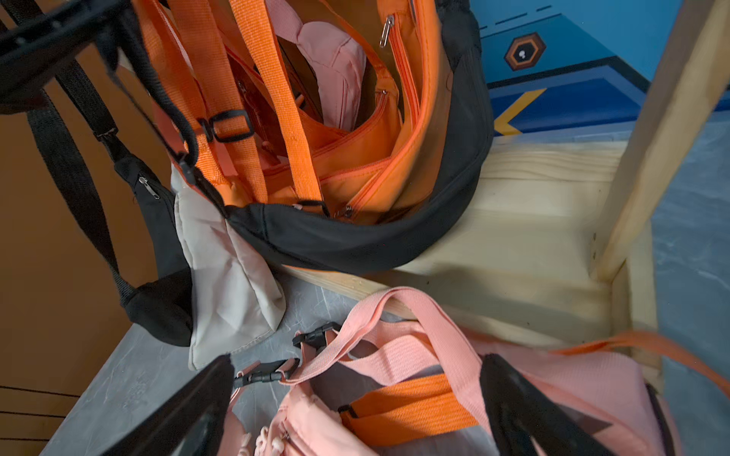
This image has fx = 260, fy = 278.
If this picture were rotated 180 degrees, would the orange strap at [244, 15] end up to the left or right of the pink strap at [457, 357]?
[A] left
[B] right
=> [B] right
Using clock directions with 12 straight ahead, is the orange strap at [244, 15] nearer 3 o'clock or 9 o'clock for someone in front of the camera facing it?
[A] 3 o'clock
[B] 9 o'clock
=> [A] 3 o'clock
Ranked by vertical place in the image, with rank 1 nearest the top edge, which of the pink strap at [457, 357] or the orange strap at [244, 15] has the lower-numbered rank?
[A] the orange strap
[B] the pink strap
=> [A] the orange strap
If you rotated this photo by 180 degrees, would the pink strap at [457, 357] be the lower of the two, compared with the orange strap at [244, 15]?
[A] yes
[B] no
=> [B] no
